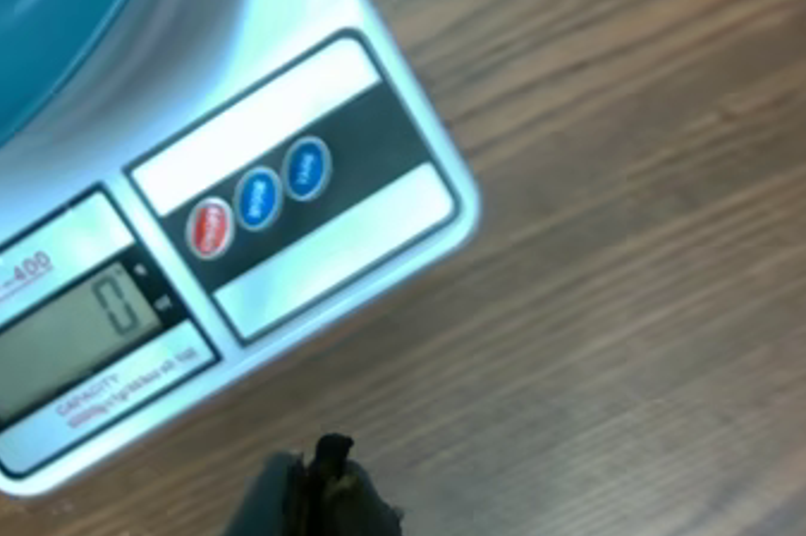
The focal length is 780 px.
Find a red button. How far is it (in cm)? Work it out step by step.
Pixel: (211, 228)
Opposite edges: (210, 197), (210, 257)
Size in pixels = 257 − 197 = 60 px
True size ≈ 1.5 cm
Depth = focal length × true size / size in pixels = 780 × 1.5 / 60 = 19.5 cm
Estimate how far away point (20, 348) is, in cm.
20.0
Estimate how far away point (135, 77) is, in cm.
18.8
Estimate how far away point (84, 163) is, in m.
0.192
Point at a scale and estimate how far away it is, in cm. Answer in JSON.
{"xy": [233, 185], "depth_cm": 19.4}
